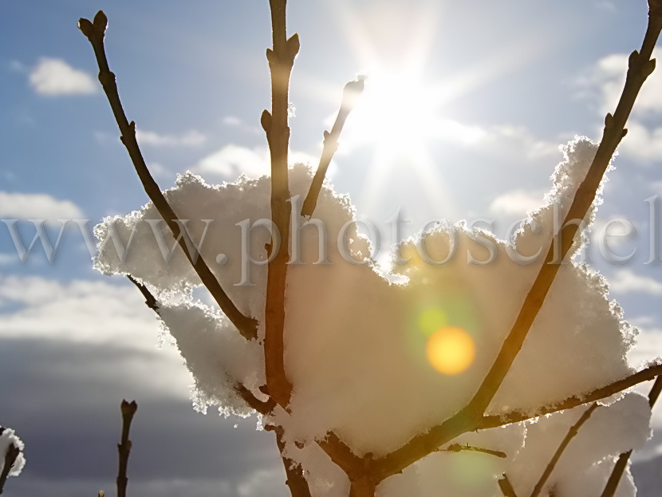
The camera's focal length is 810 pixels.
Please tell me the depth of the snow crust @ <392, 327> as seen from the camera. Roughly 22.5 cm from the viewpoint.
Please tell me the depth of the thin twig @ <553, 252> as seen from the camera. Roughly 19.1 cm from the viewpoint.
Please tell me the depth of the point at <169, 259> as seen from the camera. Roughly 22.9 cm from the viewpoint.
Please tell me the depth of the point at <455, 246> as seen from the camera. Roughly 23.3 cm from the viewpoint.
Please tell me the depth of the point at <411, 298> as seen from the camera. Roughly 22.9 cm from the viewpoint.
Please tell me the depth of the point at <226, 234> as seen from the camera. Roughly 22.8 cm from the viewpoint.
